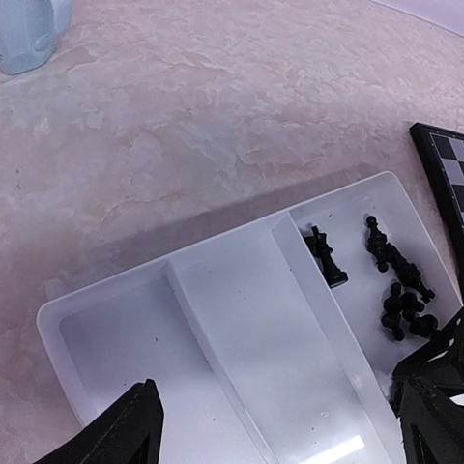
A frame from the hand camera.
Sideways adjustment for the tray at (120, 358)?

93 millimeters to the left.

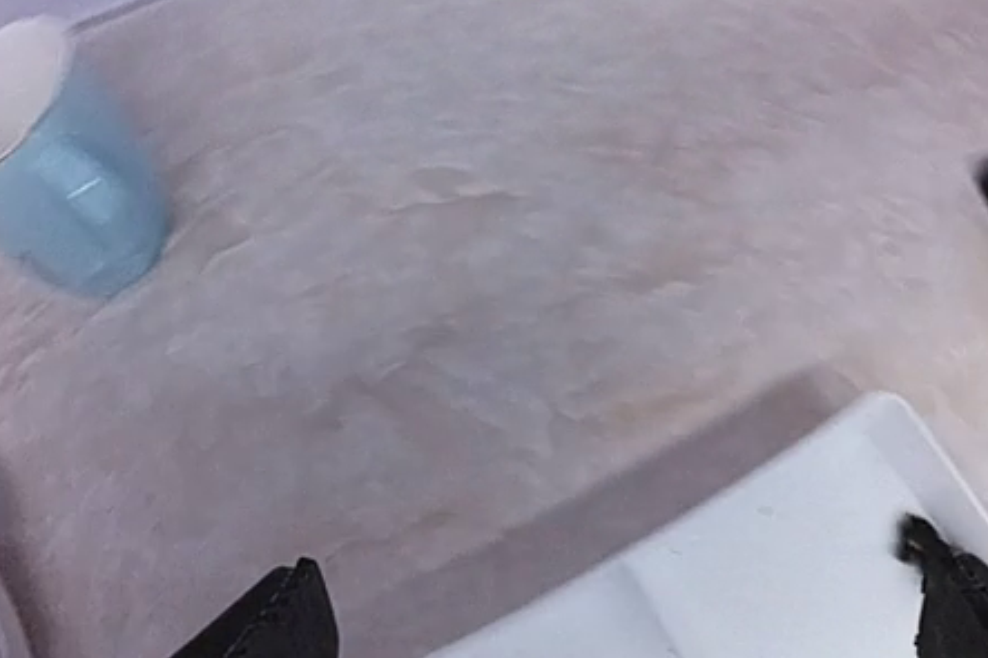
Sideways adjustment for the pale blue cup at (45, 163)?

202 millimeters to the left.

